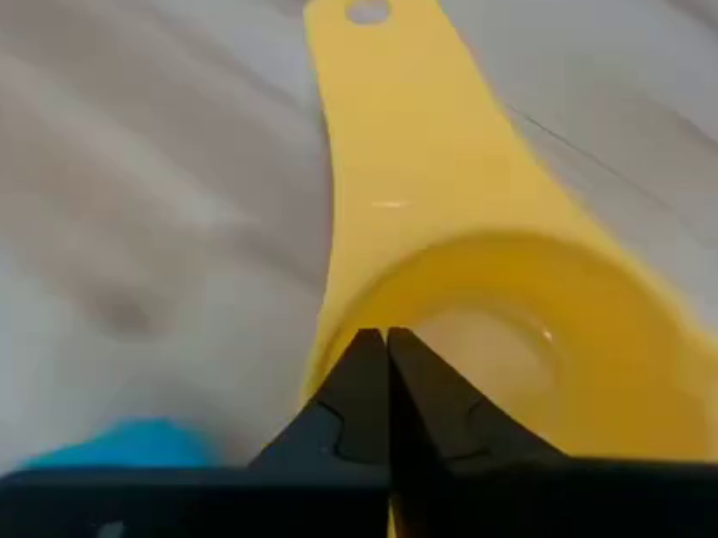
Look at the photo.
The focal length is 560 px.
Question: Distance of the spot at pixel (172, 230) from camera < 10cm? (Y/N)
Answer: N.

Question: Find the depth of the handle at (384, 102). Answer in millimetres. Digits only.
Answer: 151

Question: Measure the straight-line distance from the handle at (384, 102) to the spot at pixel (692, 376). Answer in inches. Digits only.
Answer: 4.2

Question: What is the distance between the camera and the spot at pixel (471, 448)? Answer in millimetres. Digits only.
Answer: 63

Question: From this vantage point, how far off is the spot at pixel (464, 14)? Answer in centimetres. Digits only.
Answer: 15.3

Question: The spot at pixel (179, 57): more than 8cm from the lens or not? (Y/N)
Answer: Y.

